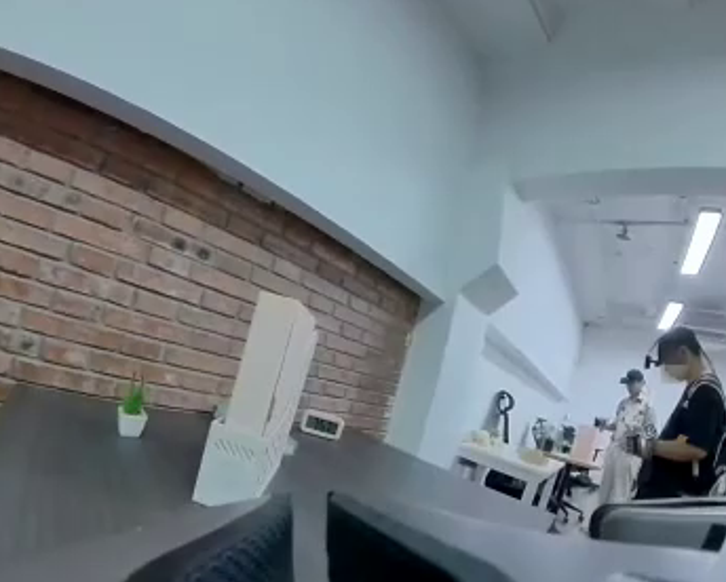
(1) Judge whether the file holder at column 260, row 401 lies more than 2 ft away from the camera.
Options: Yes | No
Solution: No
(2) At what distance from the camera does the spot at column 43, row 302 appear?
Options: 0.6 ft | 1.2 ft | 1.7 ft | 0.8 ft
Solution: 1.7 ft
(3) In the actual world, the spot at column 43, row 302 is how far from the spot at column 473, row 348?
Options: 2.2 ft | 1.4 ft | 5.6 ft | 3.5 ft
Solution: 5.6 ft
(4) hey which is further back, the spot at column 473, row 348 or the spot at column 421, row 182
Options: the spot at column 421, row 182 | the spot at column 473, row 348
Solution: the spot at column 473, row 348
(5) What's the distance from my viewpoint to the spot at column 577, row 235?
Options: 11.3 ft | 53.7 ft | 24.6 ft
Solution: 11.3 ft
